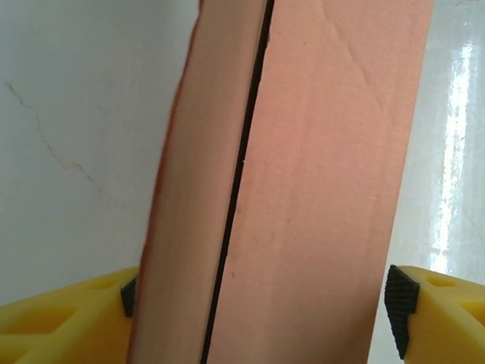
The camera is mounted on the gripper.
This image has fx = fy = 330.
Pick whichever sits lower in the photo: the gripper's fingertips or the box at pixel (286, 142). the gripper's fingertips
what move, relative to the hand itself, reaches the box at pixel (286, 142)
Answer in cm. 0.3 cm to the right; 4.3 cm up; 0.1 cm forward
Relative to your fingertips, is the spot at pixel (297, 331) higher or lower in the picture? lower
